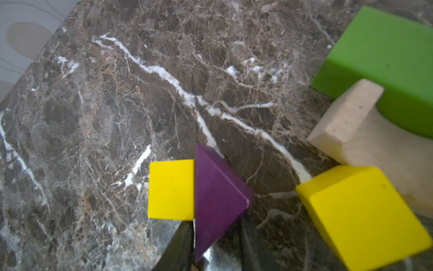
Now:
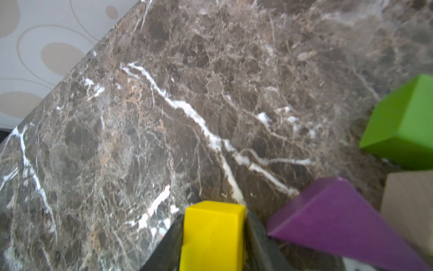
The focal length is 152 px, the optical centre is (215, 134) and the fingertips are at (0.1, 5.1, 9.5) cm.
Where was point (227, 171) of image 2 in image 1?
[201, 124]
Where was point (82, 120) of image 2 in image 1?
[60, 97]
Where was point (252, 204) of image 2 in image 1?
[224, 148]
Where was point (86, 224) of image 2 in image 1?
[76, 192]
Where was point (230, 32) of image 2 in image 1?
out of view
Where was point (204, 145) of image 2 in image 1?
[179, 103]
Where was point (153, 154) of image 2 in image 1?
[133, 119]
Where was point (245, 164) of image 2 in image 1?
[217, 115]
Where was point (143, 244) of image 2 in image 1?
[131, 198]
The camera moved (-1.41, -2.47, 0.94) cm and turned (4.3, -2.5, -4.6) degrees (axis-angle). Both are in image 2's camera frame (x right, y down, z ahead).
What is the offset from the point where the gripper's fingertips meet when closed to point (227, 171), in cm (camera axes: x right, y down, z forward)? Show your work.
Same point in image 1: (201, 124)
Lens distortion: small
Without the rotation = (201, 124) rotated by (-4.3, 2.5, 4.6) degrees = (208, 135)
Shift in y = 135 - 171 = -36 px
Pixels from centre = 135 - 134 = 1 px
Depth = (focal length · move down - pixels from centre · move ahead) / shift = (152 · (-2.47) - 1 · 0.94) / (-36) = (-375.44 - 0.94) / (-36) = -376.38 / (-36) = 10.5 cm
Right of the camera = (x - centre x) · depth / focal length = (227 - 215) · 10.5 / 152 = 0.8 cm
Down from the camera = (y - centre y) · depth / focal length = (171 - 134) · 10.5 / 152 = 2.6 cm
Offset = (right, down, depth) - fingertips = (0.8, 2.6, 10.5) - (0.1, 5.1, 9.5) = (0.7, -2.5, 1.0) cm
Between the fingers? no
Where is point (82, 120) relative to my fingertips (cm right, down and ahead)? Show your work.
Same point in image 1: (60, 97)
Lens distortion: small, but non-square pixels can throw off triangulation
Estimated depth ≈ 17.9 cm
Right of the camera ≈ -15.7 cm
Down from the camera ≈ -1.5 cm
Offset = (right, down, depth) - fingertips = (-15.7, -1.5, 17.9) - (0.1, 5.1, 9.5) = (-15.8, -6.6, 8.4) cm
Between the fingers? no
